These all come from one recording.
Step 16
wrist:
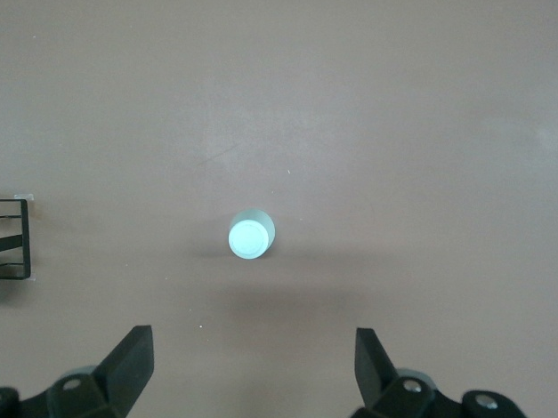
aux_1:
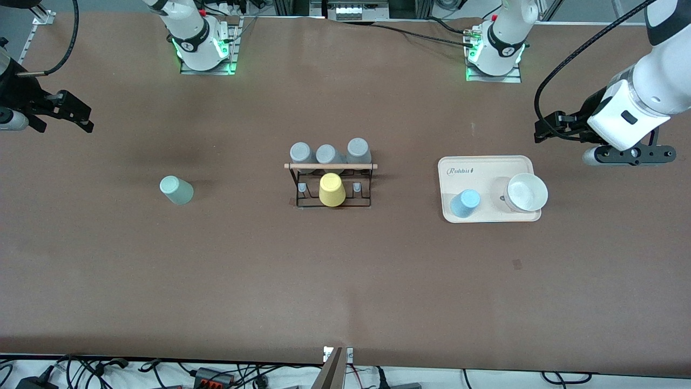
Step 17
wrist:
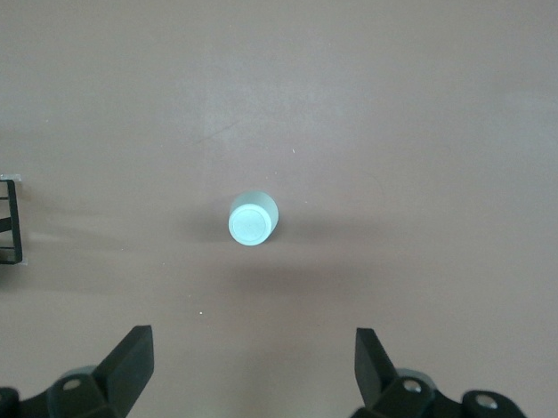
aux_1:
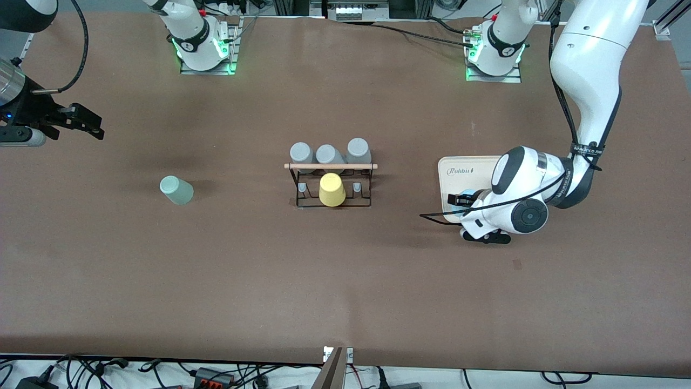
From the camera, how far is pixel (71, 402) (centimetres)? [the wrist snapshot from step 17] 10.0 centimetres.
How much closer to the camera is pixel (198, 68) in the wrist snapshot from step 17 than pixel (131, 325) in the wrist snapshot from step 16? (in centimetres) 7.6 centimetres.
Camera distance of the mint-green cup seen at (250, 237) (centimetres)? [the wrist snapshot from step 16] 48.1 centimetres.
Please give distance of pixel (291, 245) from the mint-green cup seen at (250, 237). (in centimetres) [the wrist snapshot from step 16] 10.9 centimetres.
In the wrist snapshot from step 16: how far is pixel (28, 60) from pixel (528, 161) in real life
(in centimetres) 82.2 centimetres.
